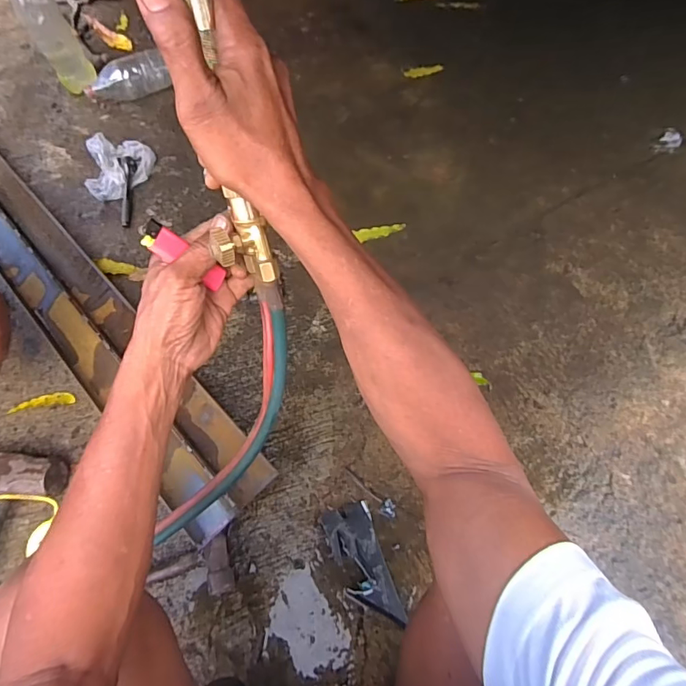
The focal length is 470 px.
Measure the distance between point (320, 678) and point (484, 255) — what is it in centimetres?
79.0

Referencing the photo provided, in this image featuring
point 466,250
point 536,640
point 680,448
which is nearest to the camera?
point 536,640

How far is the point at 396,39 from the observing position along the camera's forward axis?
1364 mm

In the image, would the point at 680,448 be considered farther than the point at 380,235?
No

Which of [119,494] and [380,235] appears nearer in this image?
[119,494]

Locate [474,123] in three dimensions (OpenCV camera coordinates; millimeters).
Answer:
(335, -557, 1188)

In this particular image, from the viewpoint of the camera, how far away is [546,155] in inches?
44.69

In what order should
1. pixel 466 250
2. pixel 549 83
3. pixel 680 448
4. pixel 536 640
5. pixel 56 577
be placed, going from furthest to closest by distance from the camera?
pixel 549 83
pixel 466 250
pixel 680 448
pixel 56 577
pixel 536 640

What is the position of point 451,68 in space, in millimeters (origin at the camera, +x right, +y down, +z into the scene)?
(301, -764, 1302)

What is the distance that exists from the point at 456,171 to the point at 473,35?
2.045 ft

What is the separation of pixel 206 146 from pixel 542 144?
1107mm

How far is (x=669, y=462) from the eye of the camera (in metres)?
0.743

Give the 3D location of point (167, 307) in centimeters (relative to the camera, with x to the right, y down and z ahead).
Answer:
(-13.4, -2.7, 35.9)

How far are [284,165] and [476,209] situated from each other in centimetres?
83.0

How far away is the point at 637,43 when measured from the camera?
140.9 cm

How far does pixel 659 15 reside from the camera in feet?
4.810

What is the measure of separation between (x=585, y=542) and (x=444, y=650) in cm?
45.4

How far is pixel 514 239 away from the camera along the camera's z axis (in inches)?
39.34

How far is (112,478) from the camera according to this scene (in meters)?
0.352

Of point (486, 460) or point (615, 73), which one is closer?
point (486, 460)

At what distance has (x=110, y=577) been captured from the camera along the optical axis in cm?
33.9

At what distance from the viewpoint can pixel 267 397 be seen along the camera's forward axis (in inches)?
17.76

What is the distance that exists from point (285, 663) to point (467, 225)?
2.820 feet
